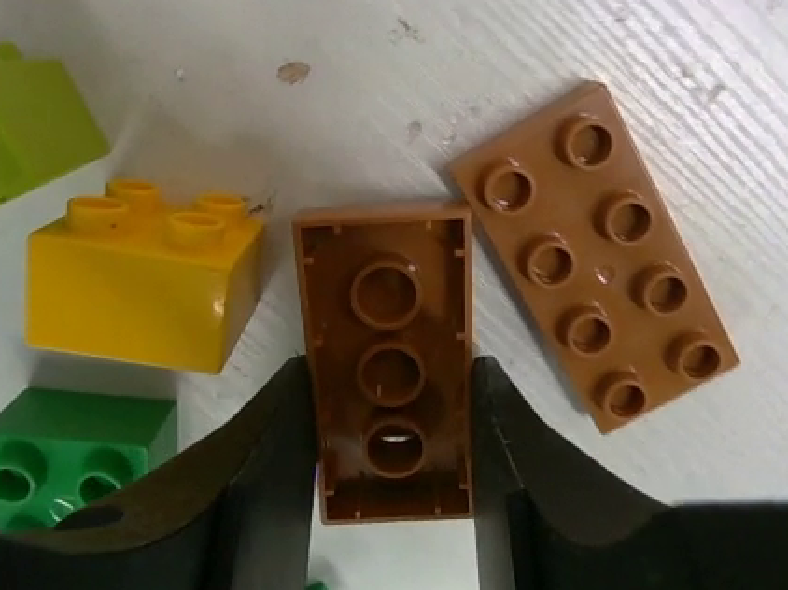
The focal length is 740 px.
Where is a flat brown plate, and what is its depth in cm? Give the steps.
Position in the image: (592, 256)
Edges: (519, 121), (681, 394)
Span in pixels = √((681 − 519)² + (394 − 121)²) = 317 px
Physical span ≈ 6.3 cm
Distance from the camera = focal length × physical span ÷ span in pixels = 740 × 6.3 ÷ 317 = 14.7 cm
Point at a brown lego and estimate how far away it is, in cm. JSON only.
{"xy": [383, 292], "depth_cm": 13.9}
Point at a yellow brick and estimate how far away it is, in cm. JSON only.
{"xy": [144, 282], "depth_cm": 11.5}
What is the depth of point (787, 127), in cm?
14.2
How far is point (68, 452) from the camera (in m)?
0.138
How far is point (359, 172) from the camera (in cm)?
14.2
